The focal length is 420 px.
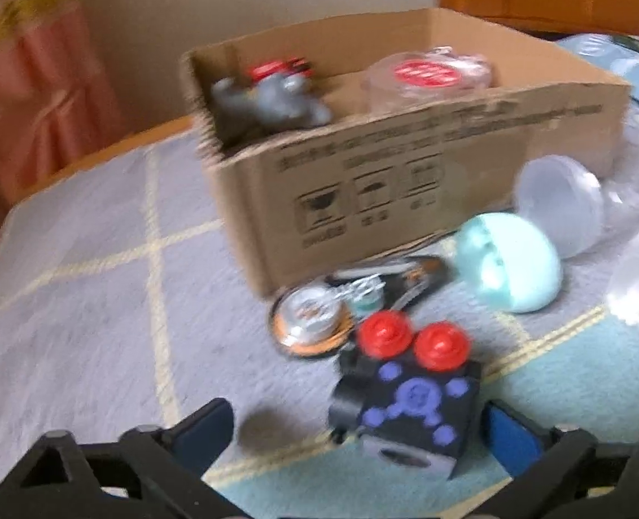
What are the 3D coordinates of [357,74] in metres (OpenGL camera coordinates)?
(0.033, 0.182, -0.384)

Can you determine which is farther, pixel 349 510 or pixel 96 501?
pixel 349 510

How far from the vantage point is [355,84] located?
1.182 feet

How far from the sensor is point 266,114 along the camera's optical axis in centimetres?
26.6

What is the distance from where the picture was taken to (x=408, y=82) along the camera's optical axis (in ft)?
0.784

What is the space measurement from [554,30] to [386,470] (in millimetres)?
970

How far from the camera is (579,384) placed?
0.147 metres

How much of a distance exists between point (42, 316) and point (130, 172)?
14.6 cm

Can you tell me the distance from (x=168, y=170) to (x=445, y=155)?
21.7cm

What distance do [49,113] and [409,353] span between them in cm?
61.0

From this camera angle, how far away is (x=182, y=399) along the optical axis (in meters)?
0.167

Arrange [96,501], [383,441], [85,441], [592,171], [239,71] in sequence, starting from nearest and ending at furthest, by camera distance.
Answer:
[96,501], [383,441], [85,441], [592,171], [239,71]

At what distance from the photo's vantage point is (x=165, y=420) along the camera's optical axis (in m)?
0.161

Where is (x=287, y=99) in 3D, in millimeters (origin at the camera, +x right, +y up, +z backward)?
(-22, 105, -261)

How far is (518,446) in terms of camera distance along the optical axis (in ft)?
0.329

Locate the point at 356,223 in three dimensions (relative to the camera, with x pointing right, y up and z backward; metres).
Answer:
(0.016, 0.016, -0.188)

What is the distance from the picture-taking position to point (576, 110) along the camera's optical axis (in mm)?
190

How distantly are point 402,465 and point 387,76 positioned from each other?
221 millimetres

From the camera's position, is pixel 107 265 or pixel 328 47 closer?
pixel 107 265

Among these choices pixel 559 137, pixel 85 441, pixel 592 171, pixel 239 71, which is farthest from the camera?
pixel 239 71

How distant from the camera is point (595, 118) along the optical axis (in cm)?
19.8

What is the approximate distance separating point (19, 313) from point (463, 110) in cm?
27.1
